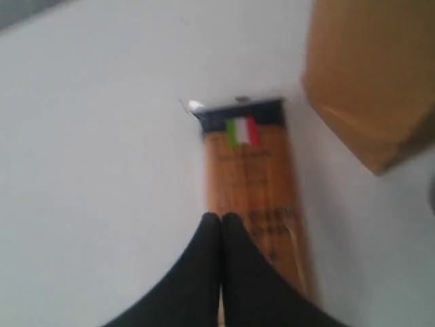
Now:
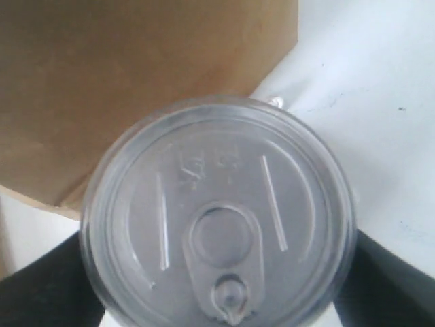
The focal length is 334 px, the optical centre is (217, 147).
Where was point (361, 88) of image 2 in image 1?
out of view
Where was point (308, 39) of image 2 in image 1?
out of view
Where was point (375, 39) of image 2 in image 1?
out of view
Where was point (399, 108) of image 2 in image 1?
out of view
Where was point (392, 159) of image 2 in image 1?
out of view
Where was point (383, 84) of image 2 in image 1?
out of view
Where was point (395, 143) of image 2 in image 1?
out of view
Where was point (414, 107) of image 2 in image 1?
out of view
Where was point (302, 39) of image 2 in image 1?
out of view
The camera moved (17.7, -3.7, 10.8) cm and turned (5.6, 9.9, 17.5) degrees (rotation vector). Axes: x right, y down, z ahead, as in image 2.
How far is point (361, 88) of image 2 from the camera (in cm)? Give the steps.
Same point in image 1: out of view, so can't triangulate
Estimated depth ≈ 27.0 cm
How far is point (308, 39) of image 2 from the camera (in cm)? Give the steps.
Same point in image 1: out of view, so can't triangulate
Estimated depth ≈ 30.1 cm
